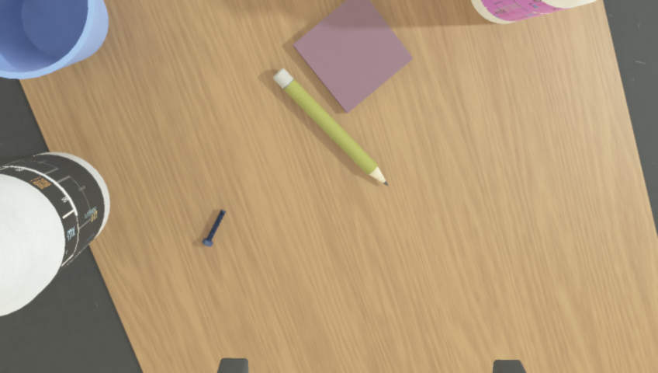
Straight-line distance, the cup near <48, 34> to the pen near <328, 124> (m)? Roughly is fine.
about 0.18 meters
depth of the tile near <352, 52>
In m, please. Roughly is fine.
about 0.40 meters
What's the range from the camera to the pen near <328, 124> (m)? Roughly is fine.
about 0.40 meters
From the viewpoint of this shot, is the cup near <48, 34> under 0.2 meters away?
nope
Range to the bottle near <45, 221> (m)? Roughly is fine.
about 0.28 meters
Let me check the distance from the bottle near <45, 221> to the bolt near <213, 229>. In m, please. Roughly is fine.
about 0.14 meters
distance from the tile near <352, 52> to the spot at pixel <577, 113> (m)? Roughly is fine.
about 0.17 meters
